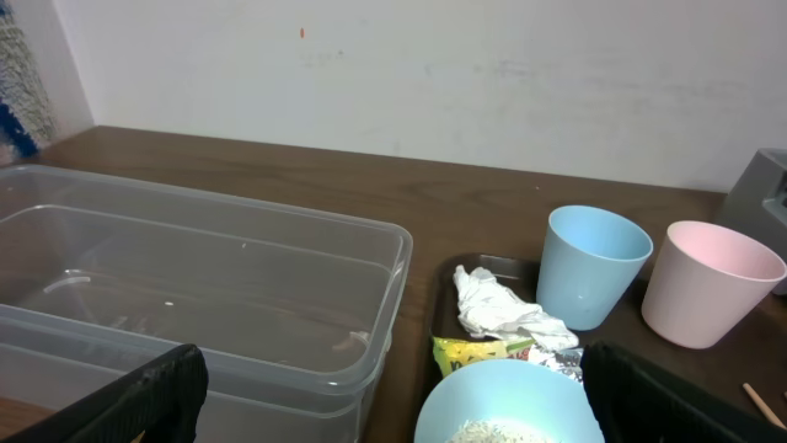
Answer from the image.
Q: If the end effector should aim straight at the blue plate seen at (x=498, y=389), what in-plane move is needed? [inches] Return JSON. Use signs: + is right and up.
A: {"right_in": 2.4, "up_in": -4.8}
Q: State the lateral offset of the blue cup seen at (x=597, y=283) with respect to the gripper tips. [inches] Return JSON. Positive means right.
A: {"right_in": 5.8}
Q: Determine if the pink cup seen at (x=717, y=271) is positioned left of the end effector. Return JSON.
A: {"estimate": false}
